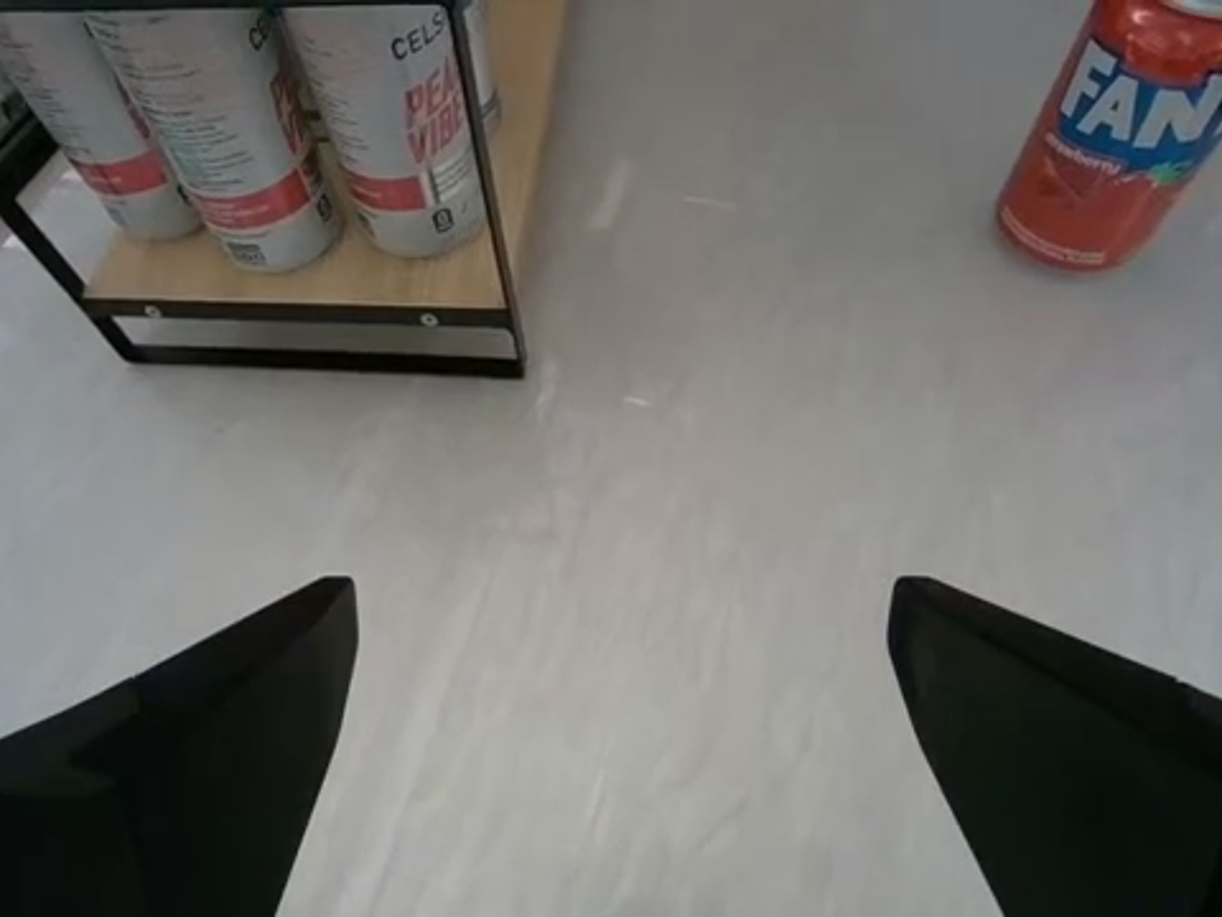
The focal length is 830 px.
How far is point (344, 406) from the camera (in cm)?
37.7
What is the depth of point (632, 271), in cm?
40.0
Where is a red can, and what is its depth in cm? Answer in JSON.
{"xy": [1174, 59], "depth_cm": 28.5}
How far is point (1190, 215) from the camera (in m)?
0.384
